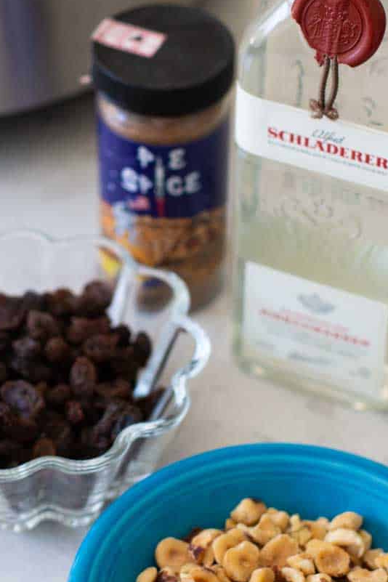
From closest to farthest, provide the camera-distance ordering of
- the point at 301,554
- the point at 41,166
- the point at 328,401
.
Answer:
the point at 301,554 < the point at 328,401 < the point at 41,166

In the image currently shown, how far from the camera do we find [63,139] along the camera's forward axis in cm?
96

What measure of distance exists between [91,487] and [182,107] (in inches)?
8.5

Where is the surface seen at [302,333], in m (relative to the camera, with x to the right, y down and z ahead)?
(0.06, 0.02, 0.76)

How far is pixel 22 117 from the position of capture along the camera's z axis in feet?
3.18

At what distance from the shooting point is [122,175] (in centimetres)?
79

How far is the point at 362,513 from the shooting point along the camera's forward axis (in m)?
0.69

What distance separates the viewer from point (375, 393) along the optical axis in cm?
77

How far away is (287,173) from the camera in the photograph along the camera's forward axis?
0.71 meters

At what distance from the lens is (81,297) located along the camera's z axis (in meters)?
0.77

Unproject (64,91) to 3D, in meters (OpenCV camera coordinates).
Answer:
(-0.09, -0.13, 0.91)

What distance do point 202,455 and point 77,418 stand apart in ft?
0.22

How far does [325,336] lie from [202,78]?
6.2 inches

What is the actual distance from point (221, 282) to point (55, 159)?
0.16m

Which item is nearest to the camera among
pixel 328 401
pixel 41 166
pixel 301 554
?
pixel 301 554

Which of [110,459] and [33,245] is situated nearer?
[110,459]

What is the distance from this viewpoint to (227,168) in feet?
2.69

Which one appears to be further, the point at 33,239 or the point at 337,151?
the point at 33,239

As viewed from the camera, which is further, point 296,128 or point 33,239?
point 33,239

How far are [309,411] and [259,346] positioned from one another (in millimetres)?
46

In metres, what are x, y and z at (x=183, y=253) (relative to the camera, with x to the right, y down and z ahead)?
(-0.01, -0.02, 0.82)

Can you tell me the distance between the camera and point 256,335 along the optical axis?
781 millimetres
